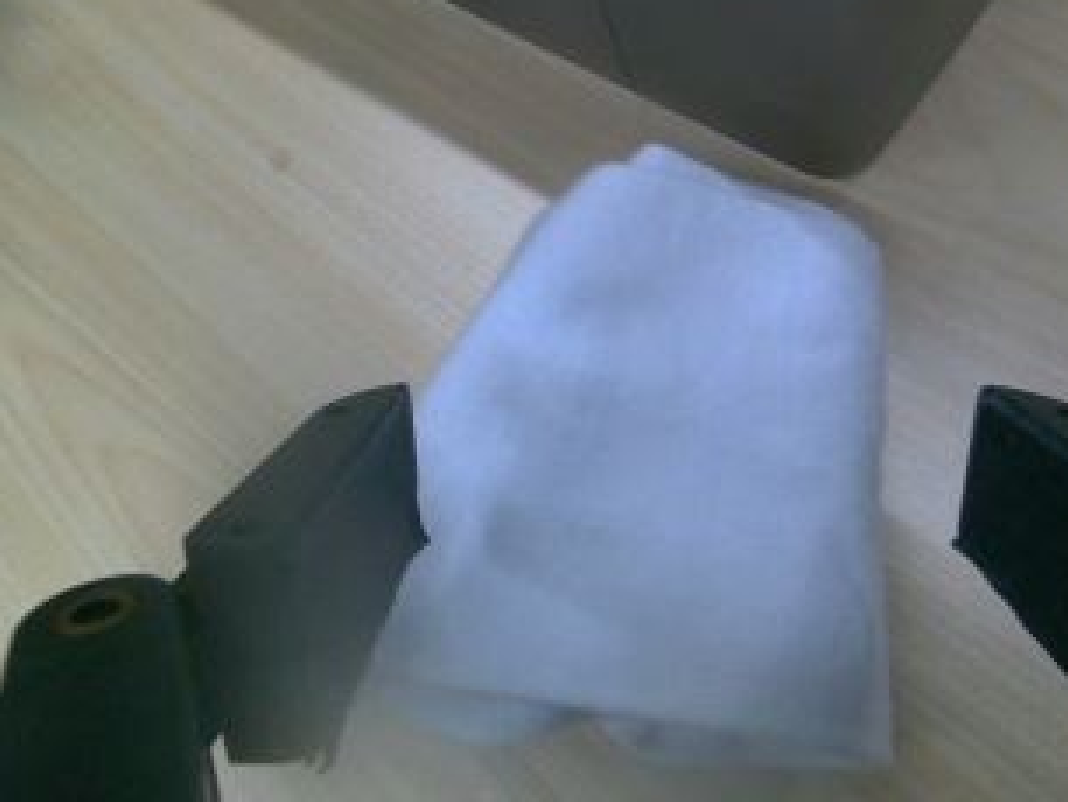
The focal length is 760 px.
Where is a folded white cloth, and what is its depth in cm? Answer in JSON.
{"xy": [670, 450], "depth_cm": 13.0}
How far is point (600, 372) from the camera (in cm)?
14.6
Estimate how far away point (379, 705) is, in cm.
15.1
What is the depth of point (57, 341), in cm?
19.3
